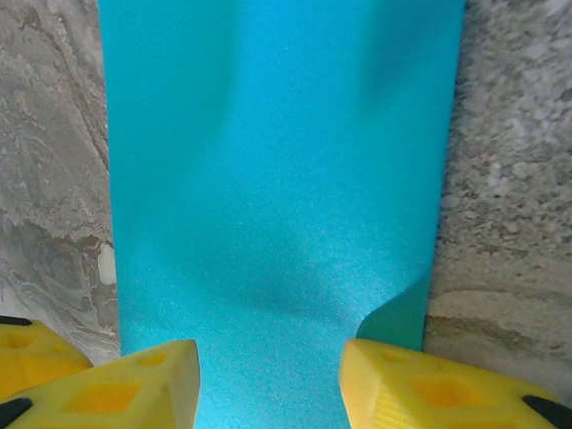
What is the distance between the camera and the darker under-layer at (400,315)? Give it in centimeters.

8 centimeters.

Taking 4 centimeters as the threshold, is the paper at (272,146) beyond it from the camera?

Yes.

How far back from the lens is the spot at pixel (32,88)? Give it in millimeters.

142 millimeters.

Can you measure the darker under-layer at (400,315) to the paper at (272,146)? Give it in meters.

0.05 meters.

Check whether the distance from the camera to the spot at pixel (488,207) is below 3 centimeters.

No.

